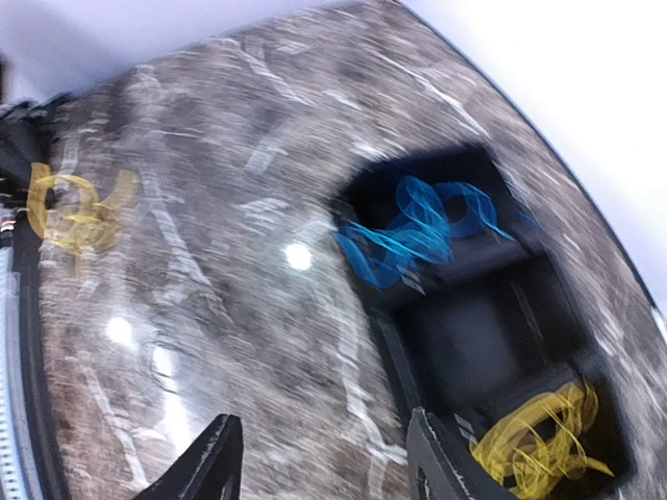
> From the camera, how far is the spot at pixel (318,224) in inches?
15.0 inches
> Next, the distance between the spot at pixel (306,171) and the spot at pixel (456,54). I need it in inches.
14.0 inches
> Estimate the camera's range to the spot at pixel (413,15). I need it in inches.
22.7 inches
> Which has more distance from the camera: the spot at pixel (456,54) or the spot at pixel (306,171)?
the spot at pixel (456,54)
